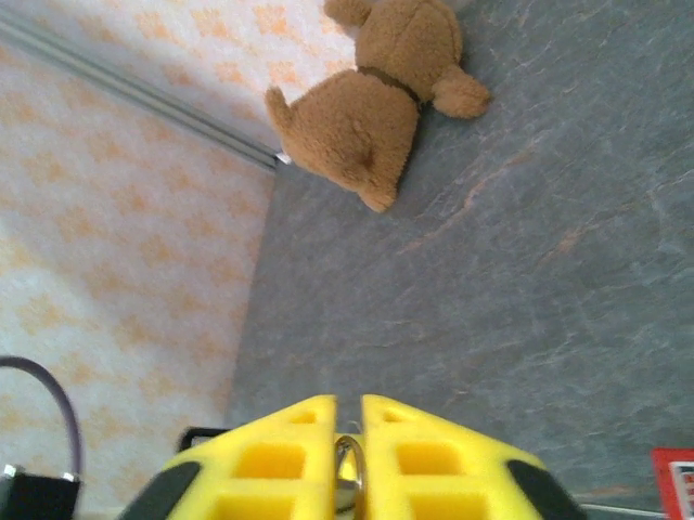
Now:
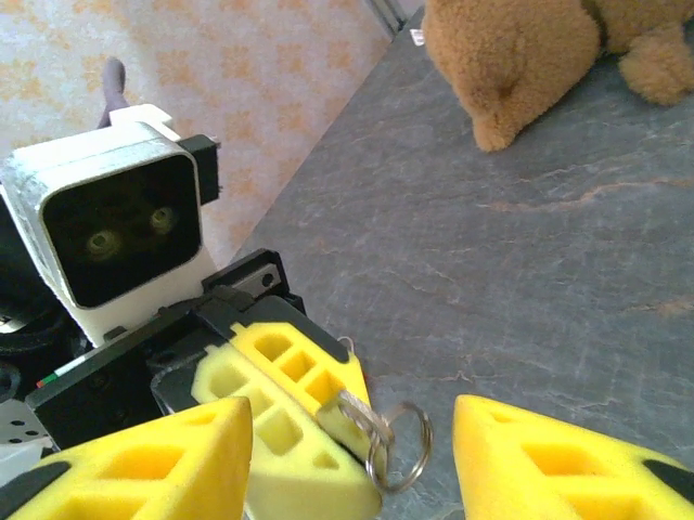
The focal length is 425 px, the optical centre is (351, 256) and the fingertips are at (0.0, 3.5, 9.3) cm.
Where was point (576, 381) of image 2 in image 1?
[539, 338]
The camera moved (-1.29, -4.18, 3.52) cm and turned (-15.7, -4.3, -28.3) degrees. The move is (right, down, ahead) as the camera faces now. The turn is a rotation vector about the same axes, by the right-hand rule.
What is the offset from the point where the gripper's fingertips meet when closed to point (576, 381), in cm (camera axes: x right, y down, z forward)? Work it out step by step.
Match in image 1: (539, 338)
Lens distortion: small
Without the rotation = (539, 338) rotated by (15.7, 4.3, 28.3) degrees = (535, 312)
Disparity in y = 312 − 381 = -69 px
Pixels from centre = 312 − 256 = 56 px
Depth = (focal length × move down − pixels from centre × move ahead) / disparity = (425 × (-4.18) − 56 × 3.52) / (-69) = (-1776.5 − 197.12) / (-69) = -1973.62 / (-69) = 28.6 cm
Right of the camera ≈ 15.3 cm
Down from the camera ≈ 8.6 cm
Offset = (right, down, depth) − fingertips = (15.3, 8.6, 28.6) − (0.0, 3.5, 9.3) = (15.3, 5.1, 19.3) cm
Is that point where the fingertips would close? no
